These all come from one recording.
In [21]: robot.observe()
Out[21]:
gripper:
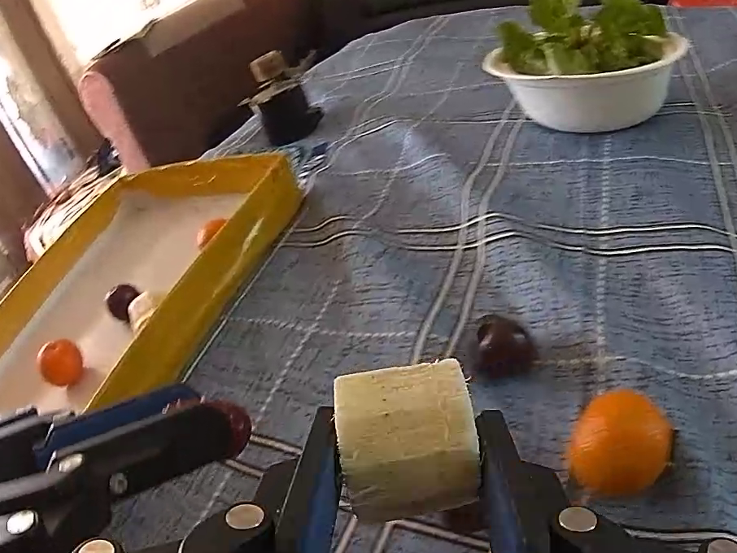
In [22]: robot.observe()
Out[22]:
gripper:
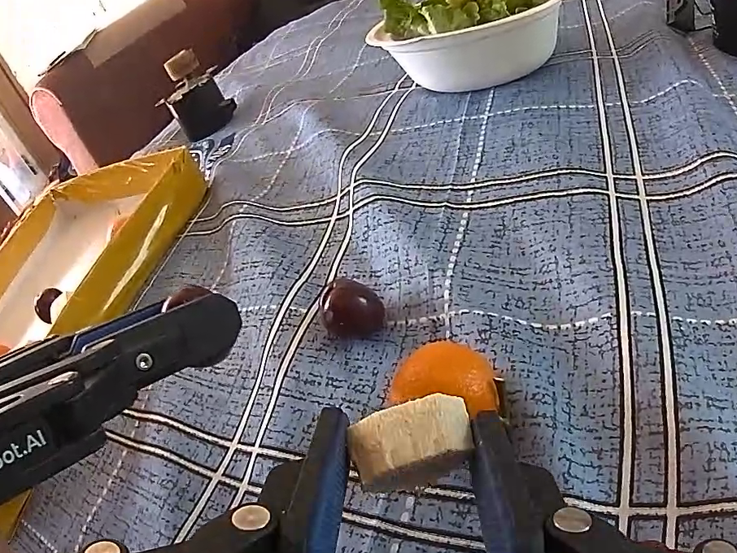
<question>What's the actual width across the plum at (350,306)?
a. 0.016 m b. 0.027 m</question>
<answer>b</answer>
